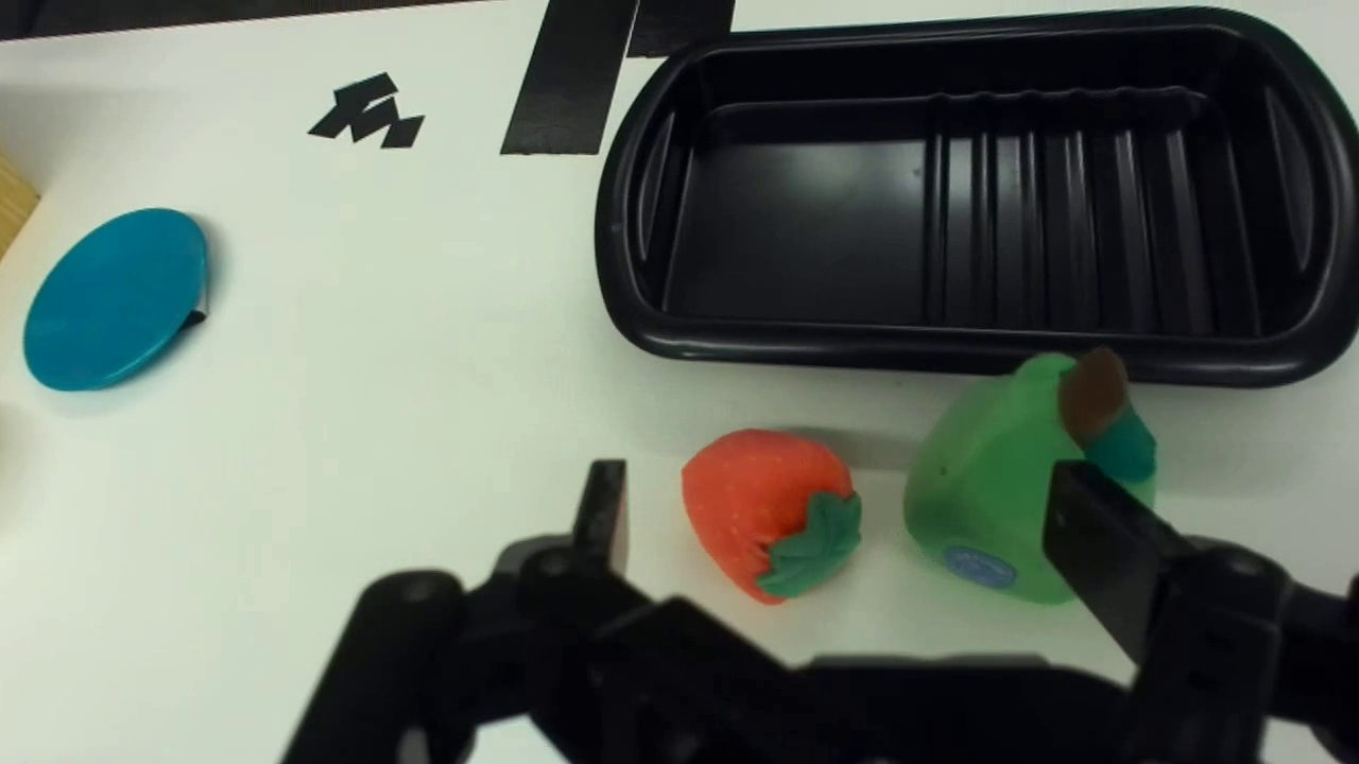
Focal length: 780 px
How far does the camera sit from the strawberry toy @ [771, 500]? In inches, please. The distance between the lens and the strawberry toy @ [771, 500] is 8.7 inches.
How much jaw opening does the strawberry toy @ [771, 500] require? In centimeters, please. Side to side, the width of the strawberry toy @ [771, 500] is about 4.9 centimeters.
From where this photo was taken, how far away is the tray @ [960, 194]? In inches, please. The depth of the tray @ [960, 194] is 11.8 inches.
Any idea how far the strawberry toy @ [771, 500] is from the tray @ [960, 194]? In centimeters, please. From the strawberry toy @ [771, 500] to the tray @ [960, 194] it is 15.6 centimeters.
